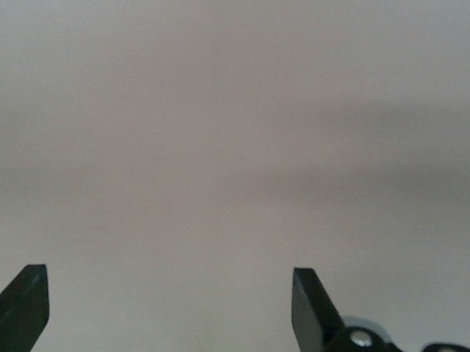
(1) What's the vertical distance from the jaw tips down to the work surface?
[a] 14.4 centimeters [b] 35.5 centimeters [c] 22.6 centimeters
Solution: [b] 35.5 centimeters
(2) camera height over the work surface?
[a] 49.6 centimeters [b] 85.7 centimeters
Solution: [a] 49.6 centimeters
